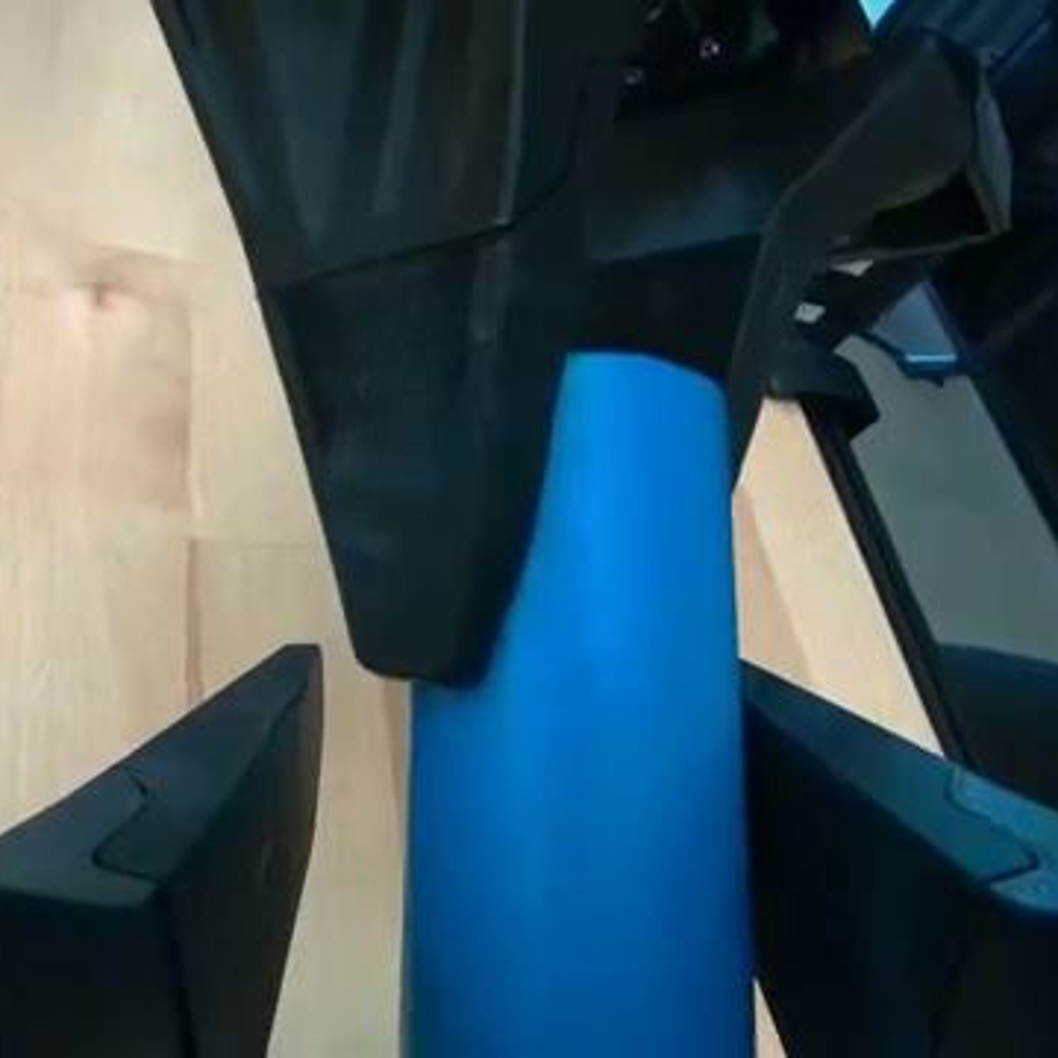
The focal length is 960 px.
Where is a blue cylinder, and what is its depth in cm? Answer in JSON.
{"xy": [583, 956], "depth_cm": 7.3}
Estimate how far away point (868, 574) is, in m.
0.33
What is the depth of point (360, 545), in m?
0.08
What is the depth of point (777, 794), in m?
0.08
